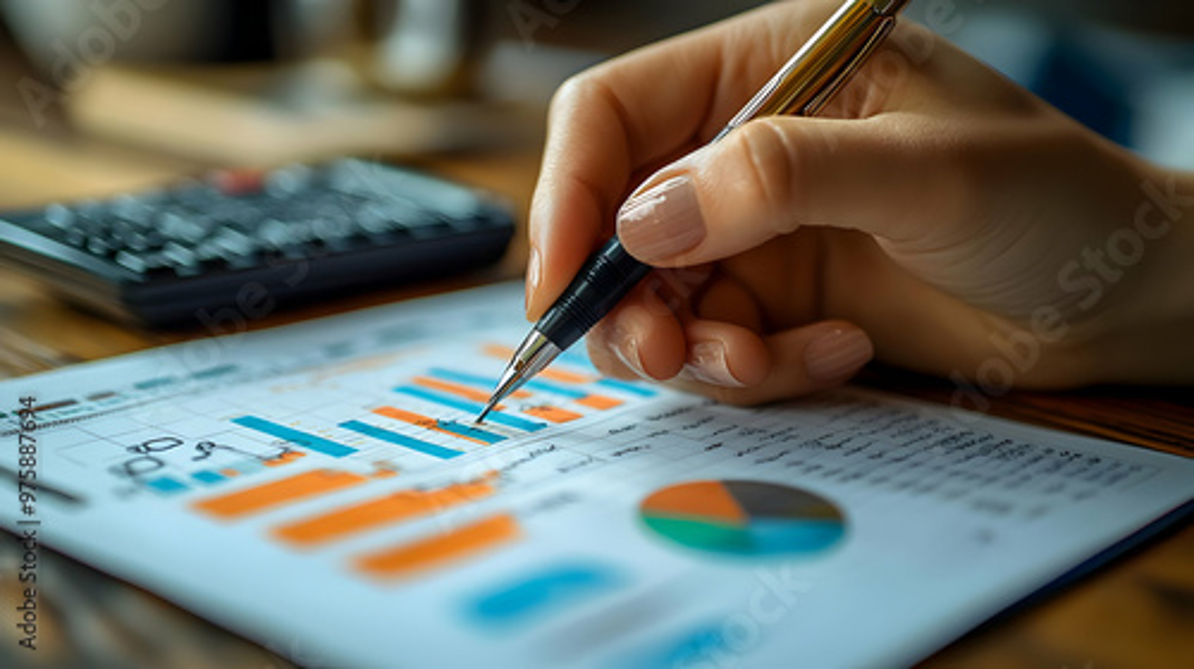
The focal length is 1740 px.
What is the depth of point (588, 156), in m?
0.371
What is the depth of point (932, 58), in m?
0.345
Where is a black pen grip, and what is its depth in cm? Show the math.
Position in the image: (593, 295)
Edge pixels: (548, 338), (629, 254)
Size in the image = √((629 − 548)² + (338 − 254)²) = 117 px
True size ≈ 2.3 cm
Distance = focal length × true size / size in the image = 1740 × 2.3 / 117 = 34.2 cm
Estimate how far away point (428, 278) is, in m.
0.439
